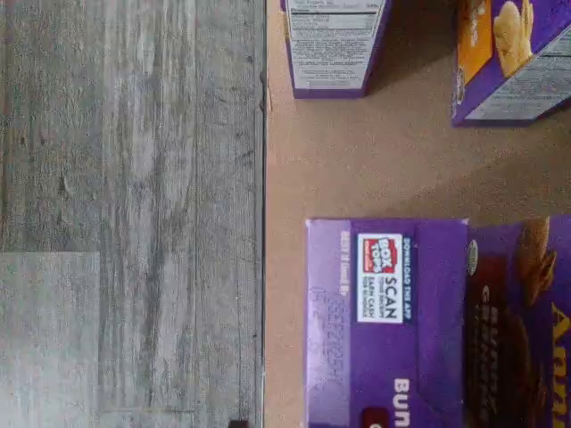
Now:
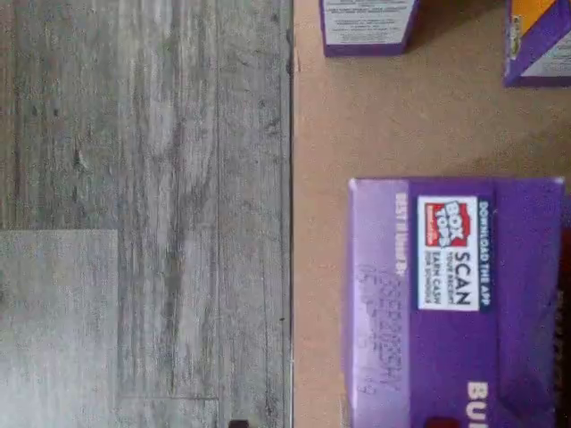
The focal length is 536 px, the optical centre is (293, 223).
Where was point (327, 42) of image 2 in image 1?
[296, 86]
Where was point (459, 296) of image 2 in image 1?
[388, 311]
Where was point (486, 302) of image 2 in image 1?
[408, 316]
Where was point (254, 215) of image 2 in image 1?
[229, 238]
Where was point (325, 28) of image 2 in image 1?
[293, 75]
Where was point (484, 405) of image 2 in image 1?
[406, 397]
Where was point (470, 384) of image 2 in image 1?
[396, 381]
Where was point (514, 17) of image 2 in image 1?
[459, 67]
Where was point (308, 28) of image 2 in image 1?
[279, 73]
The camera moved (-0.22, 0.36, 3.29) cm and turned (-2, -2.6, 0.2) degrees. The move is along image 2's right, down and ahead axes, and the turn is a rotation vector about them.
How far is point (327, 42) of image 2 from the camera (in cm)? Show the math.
In image 1: (296, 86)
Lens distortion: small
Corrected for the turn = (296, 86) rotated by (2, 2.6, -0.2) degrees = (320, 66)
Parallax in y = 66 - 42 = 24 px
Pixels from centre = 66 - 223 = -157 px
Depth = (focal length * move down - pixels from centre * move ahead) / parallax = (536 * 0.36 - (-157) * 3.29) / 24 = (192.96 - (-516.53)) / 24 = 709.49 / 24 = 29.6 cm
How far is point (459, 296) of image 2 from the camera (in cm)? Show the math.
In image 1: (388, 311)
Lens distortion: small
Corrected for the turn = (388, 311) rotated by (2, 2.6, -0.2) degrees = (413, 292)
Parallax in x = 413 - 459 = -46 px
Pixels from centre = 413 - 293 = 120 px
Depth = (focal length * move right - pixels from centre * move ahead) / parallax = (536 * (-0.22) - 120 * 3.29) / (-46) = (-117.92 - 394.8) / (-46) = -512.72 / (-46) = 11.1 cm
